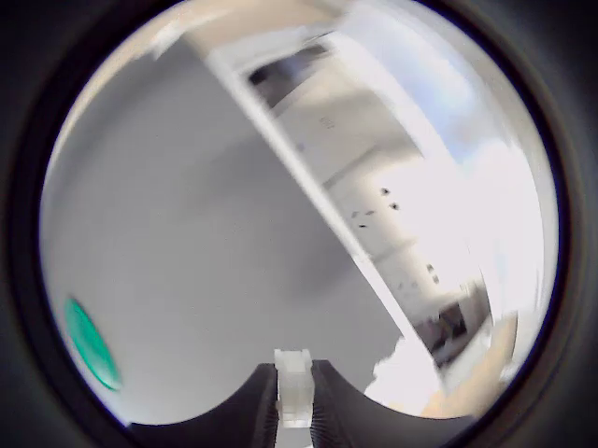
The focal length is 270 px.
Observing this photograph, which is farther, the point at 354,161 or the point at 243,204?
the point at 354,161

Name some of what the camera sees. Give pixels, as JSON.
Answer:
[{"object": "white terminal", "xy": [291, 386]}]

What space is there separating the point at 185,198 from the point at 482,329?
266 mm

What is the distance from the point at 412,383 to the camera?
5.28 inches

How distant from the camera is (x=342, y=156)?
0.788 ft

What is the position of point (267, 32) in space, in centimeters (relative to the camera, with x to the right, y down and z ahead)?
(-2.7, -15.7, 13.6)

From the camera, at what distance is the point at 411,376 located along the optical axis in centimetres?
13.4

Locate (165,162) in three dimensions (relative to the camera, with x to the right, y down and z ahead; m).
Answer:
(-0.074, -0.038, 0.121)

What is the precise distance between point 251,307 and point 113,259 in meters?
0.091

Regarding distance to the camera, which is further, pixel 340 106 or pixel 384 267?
pixel 384 267

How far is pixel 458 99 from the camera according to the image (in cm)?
10.8

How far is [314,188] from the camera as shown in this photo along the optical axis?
0.432ft

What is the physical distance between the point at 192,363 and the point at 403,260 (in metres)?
0.213

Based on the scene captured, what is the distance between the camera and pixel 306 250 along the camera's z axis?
130 mm

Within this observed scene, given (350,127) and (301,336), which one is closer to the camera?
(301,336)

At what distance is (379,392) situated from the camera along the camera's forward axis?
130 mm

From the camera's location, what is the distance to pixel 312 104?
23.7 centimetres

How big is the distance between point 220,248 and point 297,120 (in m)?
0.176
